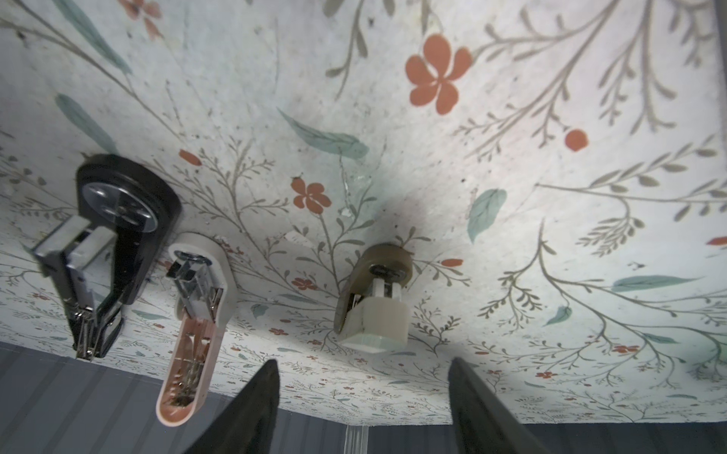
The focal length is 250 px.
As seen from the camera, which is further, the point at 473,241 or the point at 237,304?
the point at 237,304

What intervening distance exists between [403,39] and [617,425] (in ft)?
1.95

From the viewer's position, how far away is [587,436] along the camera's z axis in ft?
1.33

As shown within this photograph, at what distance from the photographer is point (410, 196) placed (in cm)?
10.4

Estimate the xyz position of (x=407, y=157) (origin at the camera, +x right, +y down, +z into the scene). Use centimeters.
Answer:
(1.6, -2.3, 9.2)

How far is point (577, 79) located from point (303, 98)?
0.255ft

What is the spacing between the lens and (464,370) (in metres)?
0.08

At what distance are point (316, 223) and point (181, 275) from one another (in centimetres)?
8.4

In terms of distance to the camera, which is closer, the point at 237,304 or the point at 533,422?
the point at 237,304

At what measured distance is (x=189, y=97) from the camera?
84 millimetres

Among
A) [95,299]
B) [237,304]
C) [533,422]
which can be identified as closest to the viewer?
[95,299]

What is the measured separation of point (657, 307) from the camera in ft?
0.47

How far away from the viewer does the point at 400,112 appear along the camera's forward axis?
80 millimetres

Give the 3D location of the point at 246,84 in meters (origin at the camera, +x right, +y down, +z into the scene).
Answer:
(-0.036, -0.041, 0.079)

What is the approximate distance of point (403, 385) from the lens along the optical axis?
0.33 m

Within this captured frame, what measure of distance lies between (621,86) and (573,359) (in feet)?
0.73

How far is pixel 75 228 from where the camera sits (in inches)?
3.80
